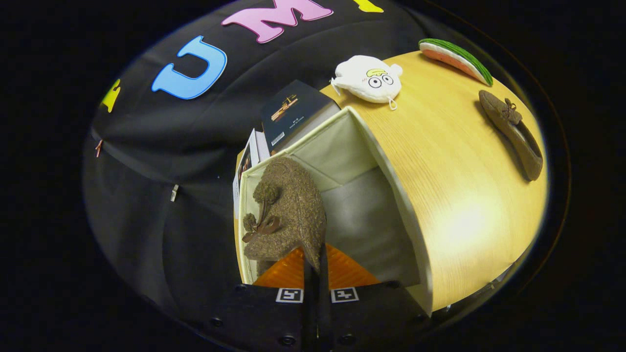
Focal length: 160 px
[request] Give a pixel on the tabletop, and its distance along the optical axis in centimeters.
[reply] (x=455, y=195), 19.4cm
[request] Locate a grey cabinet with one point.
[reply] No grey cabinet in view, so I can't say.
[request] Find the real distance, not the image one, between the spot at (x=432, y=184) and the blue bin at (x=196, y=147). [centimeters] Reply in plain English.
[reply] I can't find the blue bin in this picture.
